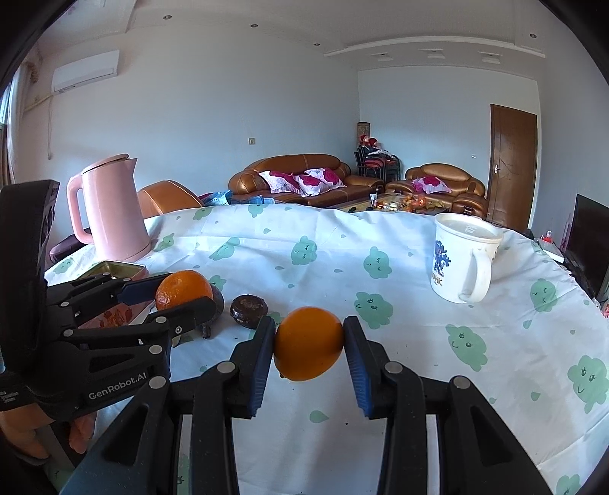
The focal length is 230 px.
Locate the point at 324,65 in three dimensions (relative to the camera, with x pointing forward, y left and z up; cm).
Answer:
(299.0, -30.5, 343.0)

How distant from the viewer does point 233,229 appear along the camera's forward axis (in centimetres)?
44.0

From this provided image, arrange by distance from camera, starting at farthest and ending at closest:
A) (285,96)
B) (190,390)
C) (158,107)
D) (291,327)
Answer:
(285,96)
(158,107)
(291,327)
(190,390)

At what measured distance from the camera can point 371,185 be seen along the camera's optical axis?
3.223m

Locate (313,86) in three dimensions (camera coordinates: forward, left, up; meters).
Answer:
(3.035, -0.106, 2.871)

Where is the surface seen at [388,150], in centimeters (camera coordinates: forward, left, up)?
(389.0, -154.8, 212.9)

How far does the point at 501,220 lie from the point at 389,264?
13.561 feet

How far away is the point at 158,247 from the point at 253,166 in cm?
253.0

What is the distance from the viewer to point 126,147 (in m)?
1.643

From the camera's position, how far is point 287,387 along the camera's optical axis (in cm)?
17.1

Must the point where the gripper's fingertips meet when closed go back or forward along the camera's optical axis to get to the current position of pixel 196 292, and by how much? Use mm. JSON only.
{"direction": "forward", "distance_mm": 24}

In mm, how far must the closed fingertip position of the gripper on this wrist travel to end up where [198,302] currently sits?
77

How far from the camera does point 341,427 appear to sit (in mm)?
136

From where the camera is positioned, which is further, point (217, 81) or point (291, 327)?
point (217, 81)

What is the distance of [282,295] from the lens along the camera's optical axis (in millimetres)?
288

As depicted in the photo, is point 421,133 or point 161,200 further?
point 421,133

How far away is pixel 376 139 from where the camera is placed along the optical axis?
13.048ft

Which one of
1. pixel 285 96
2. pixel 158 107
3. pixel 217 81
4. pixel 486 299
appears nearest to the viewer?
pixel 486 299

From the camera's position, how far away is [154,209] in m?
1.193

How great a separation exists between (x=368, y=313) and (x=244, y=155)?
9.749 ft

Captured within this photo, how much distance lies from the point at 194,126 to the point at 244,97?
31.29 inches

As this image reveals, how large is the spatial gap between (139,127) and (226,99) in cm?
112.2

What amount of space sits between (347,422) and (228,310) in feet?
0.606

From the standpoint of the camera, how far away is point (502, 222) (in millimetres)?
2899

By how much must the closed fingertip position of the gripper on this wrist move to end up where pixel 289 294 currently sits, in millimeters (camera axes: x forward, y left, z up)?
(159, 23, -4)

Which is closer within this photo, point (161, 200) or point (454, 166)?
point (161, 200)

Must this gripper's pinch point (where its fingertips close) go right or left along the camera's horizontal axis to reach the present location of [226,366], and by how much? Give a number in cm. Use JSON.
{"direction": "left", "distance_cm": 3.0}
